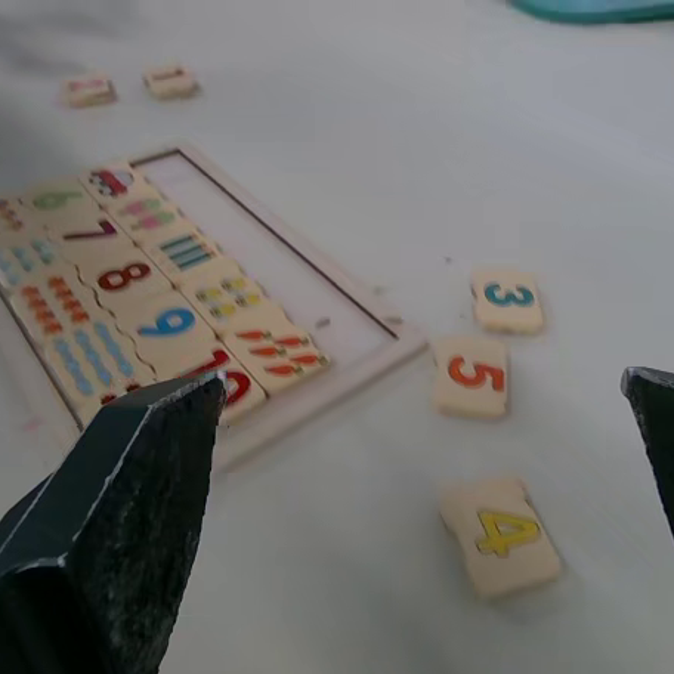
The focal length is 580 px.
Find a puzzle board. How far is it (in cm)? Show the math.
Pixel: (141, 272)
Edge pixels: (20, 383), (283, 223)
Span in the image = √((283 - 20)² + (383 - 223)²) = 308 px
Real span ≈ 12.9 cm
Depth = focal length × real span / span in the image = 580 × 12.9 / 308 = 24.3 cm
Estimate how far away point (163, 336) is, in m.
0.214
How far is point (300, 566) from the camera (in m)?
0.162
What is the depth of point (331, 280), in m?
0.248
